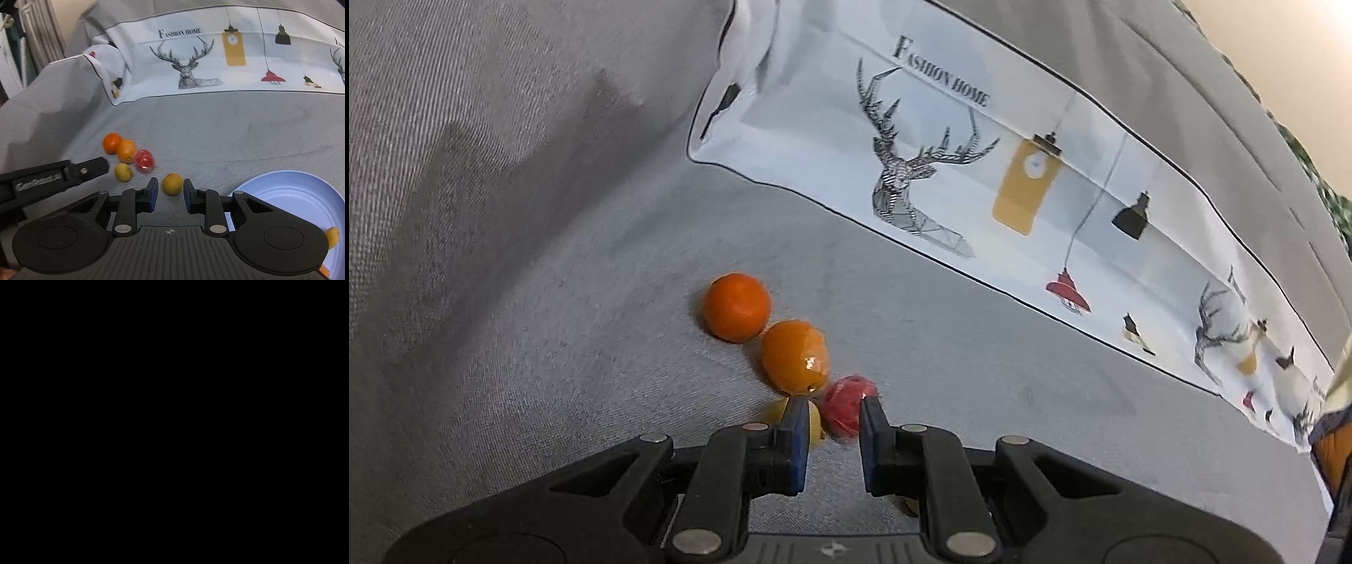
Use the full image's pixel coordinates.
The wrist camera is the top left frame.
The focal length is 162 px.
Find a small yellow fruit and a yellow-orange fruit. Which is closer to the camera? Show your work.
Small yellow fruit: at (123, 172), depth ≈ 22.0 cm
Yellow-orange fruit: at (172, 184), depth ≈ 19.3 cm
Comparison: 19.3 < 22.0
Answer: yellow-orange fruit
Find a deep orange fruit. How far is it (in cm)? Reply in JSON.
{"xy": [111, 143], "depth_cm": 26.8}
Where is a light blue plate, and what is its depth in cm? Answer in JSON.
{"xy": [302, 194], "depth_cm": 14.4}
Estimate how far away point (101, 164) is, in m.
0.15
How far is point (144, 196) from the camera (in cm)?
10.3
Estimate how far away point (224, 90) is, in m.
0.37
